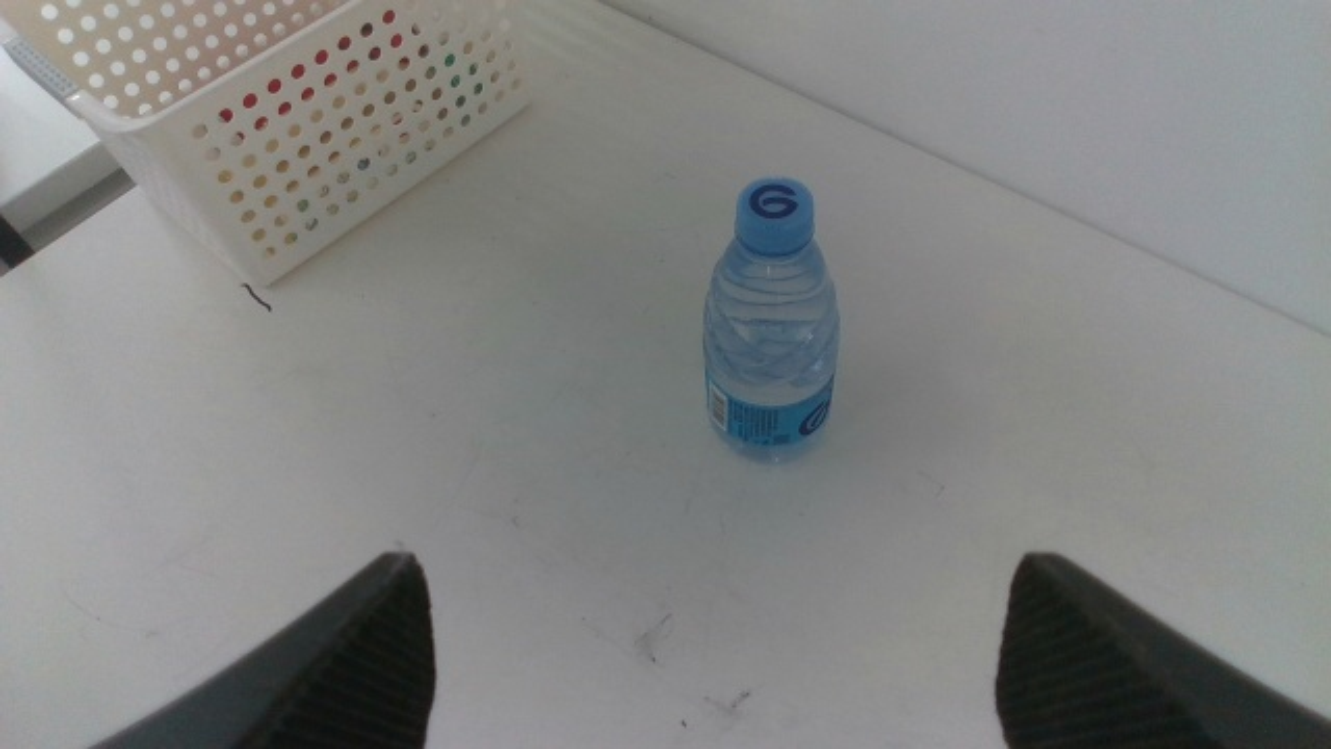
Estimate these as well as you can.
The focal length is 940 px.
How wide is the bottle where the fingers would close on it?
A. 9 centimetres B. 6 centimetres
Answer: B. 6 centimetres
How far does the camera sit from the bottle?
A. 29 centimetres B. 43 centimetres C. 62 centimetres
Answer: B. 43 centimetres
